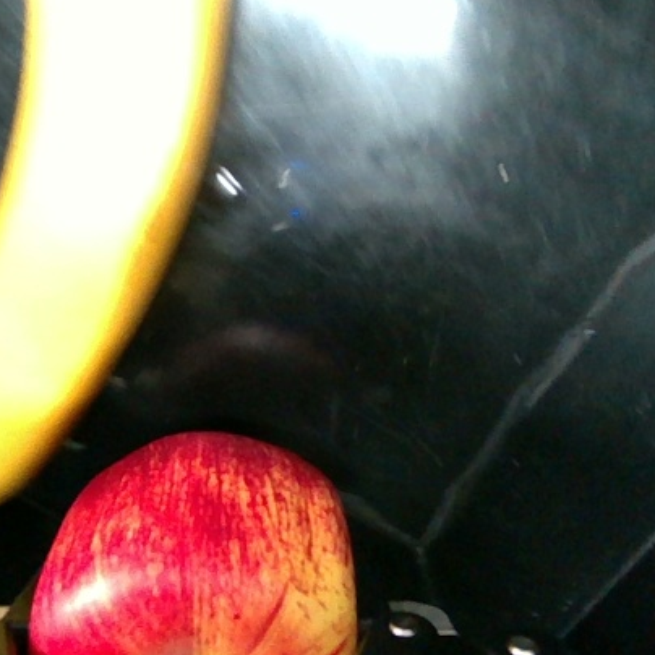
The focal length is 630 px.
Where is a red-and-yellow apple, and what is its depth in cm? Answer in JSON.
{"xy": [188, 569], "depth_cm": 10.4}
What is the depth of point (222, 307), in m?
0.166
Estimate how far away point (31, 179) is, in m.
0.121
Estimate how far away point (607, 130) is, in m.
0.144
